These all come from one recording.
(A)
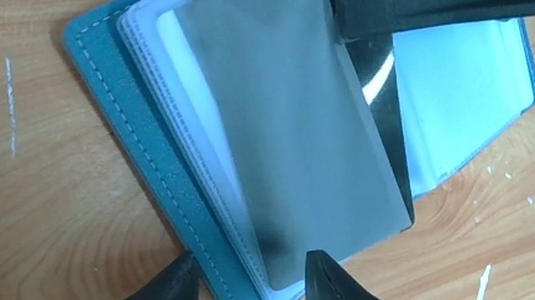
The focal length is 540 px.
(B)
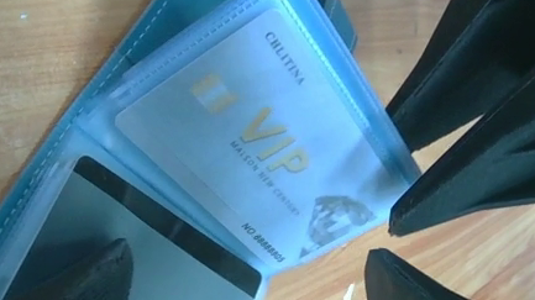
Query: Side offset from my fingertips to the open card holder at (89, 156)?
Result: 0.043 m to the left.
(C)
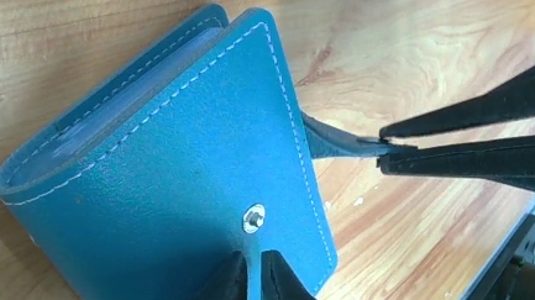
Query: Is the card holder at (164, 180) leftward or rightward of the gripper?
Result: Left.
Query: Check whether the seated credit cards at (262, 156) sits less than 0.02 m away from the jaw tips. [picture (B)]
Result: No.
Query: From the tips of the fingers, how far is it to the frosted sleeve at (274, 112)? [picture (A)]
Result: 0.041 m.
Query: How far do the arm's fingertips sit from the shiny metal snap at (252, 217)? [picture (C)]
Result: 0.014 m.
